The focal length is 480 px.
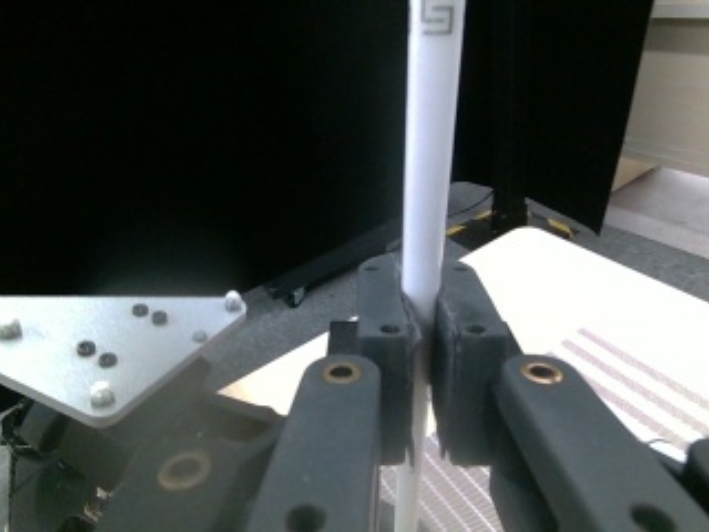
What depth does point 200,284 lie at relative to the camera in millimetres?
1441

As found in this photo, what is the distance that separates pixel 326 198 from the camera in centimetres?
152.7

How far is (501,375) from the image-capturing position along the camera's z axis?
0.074 metres

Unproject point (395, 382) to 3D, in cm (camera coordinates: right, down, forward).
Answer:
(0.7, 1.9, 7.9)

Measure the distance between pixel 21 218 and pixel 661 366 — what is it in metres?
1.231

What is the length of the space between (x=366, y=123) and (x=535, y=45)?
0.519 meters

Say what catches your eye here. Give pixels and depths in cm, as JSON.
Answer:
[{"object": "chopstick", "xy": [428, 167], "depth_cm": 7.8}]

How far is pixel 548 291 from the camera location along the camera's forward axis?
1.628 feet

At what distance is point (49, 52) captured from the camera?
3.203 ft

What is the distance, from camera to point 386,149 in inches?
60.97

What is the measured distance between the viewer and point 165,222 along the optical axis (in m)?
1.286

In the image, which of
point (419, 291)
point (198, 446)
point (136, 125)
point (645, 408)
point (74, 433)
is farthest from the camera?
point (136, 125)

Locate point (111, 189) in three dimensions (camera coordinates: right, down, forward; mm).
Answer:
(-581, -184, 1168)

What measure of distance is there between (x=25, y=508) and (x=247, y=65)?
1214 mm

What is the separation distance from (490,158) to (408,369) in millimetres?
1669

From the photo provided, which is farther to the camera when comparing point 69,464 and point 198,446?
point 69,464

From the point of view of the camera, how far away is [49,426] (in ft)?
0.458

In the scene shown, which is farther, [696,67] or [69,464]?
[696,67]
